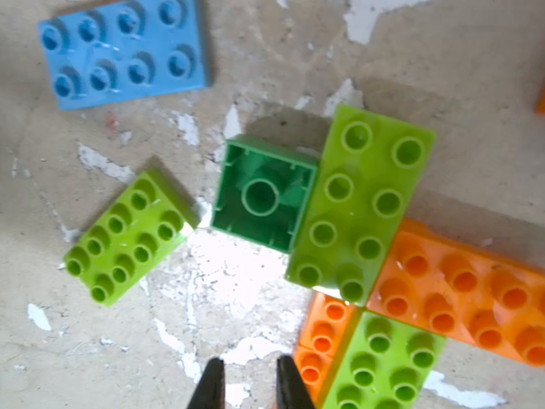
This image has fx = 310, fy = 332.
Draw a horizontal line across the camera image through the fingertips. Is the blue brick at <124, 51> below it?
no
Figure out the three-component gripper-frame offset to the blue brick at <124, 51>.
left by 1.8 inches; up by 3.2 inches; forward by 2.5 inches
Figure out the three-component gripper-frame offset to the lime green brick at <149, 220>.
left by 1.7 inches; up by 0.8 inches; forward by 2.1 inches
